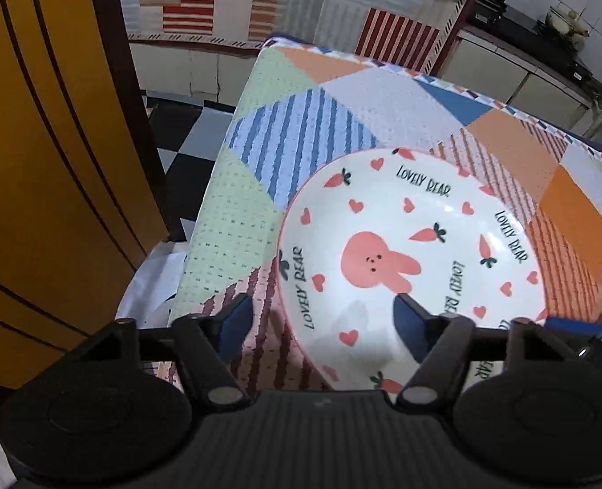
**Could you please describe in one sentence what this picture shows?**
A black gripper is positioned over a white oval plate printed with a pink rabbit, hearts, carrots and the words "LOVELY BEAR", which rests on a colourful patchwork cloth.

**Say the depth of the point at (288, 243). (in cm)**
18.8

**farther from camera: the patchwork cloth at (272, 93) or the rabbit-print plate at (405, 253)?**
patchwork cloth

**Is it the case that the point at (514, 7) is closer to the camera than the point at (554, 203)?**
no

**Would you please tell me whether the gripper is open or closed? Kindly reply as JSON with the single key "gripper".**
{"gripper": "open"}

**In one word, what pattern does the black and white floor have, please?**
Checkered

